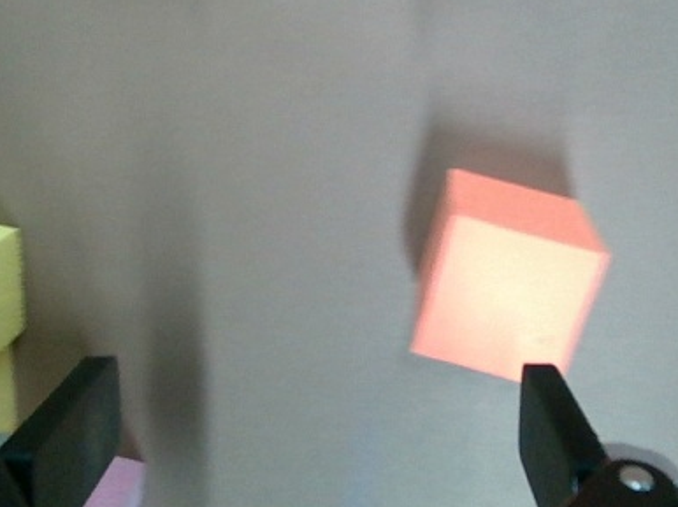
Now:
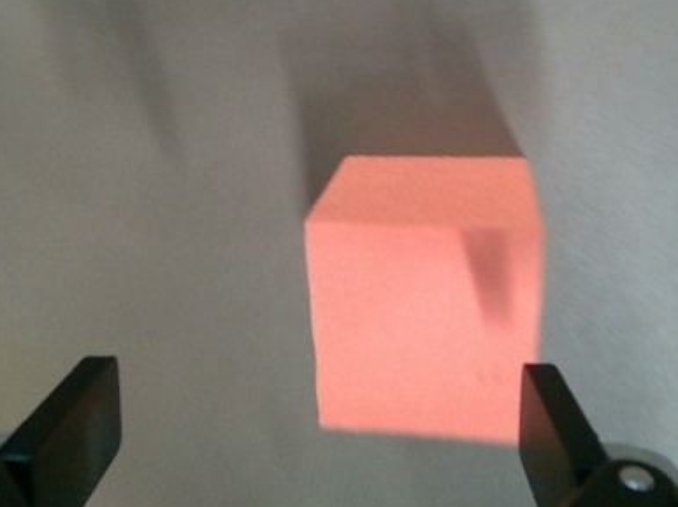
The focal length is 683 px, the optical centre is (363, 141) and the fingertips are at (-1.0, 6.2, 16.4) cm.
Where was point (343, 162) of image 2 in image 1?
[452, 172]
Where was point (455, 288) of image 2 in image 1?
[534, 281]
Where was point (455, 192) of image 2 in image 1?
[540, 216]
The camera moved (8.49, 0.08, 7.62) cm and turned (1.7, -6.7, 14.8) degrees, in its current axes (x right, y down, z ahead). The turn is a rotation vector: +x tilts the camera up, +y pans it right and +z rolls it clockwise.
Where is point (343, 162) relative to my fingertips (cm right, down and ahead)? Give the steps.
Same point in image 1: (452, 172)
Lens distortion: small
Corrected for the turn = (452, 172) rotated by (-1.7, 6.7, -14.8) degrees = (542, 158)
Shift in x = 542 - 343 = 199 px
Pixels from centre = 542 - 363 = 179 px
Depth = (focal length * move right - pixels from centre * move ahead) / shift = (683 * 8.49 - 179 * 7.62) / 199 = (5798.67 - 1363.98) / 199 = 4434.69 / 199 = 22.3 cm
Right of the camera = (x - centre x) * depth / focal length = (343 - 363) * 22.3 / 683 = -0.7 cm
Down from the camera = (y - centre y) * depth / focal length = (162 - 141) * 22.3 / 683 = 0.7 cm
From the fingertips = (right, down, depth) - fingertips = (-0.7, 0.7, 22.3) - (-1.0, 6.2, 16.4) = (0.3, -5.5, 5.9) cm
Between the fingers? no
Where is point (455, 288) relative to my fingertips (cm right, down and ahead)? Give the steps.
Same point in image 1: (534, 281)
Lens distortion: small
Corrected for the turn = (534, 281) rotated by (-1.7, 6.7, -14.8) degrees = (657, 247)
Shift in x = 657 - 455 = 202 px
Pixels from centre = 657 - 363 = 294 px
Depth = (focal length * move right - pixels from centre * move ahead) / shift = (683 * 8.49 - 294 * 7.62) / 202 = (5798.67 - 2240.28) / 202 = 3558.39 / 202 = 17.6 cm
Right of the camera = (x - centre x) * depth / focal length = (455 - 363) * 17.6 / 683 = 2.4 cm
Down from the camera = (y - centre y) * depth / focal length = (288 - 141) * 17.6 / 683 = 3.8 cm
From the fingertips = (right, down, depth) - fingertips = (2.4, 3.8, 17.6) - (-1.0, 6.2, 16.4) = (3.4, -2.4, 1.2) cm
Between the fingers? no
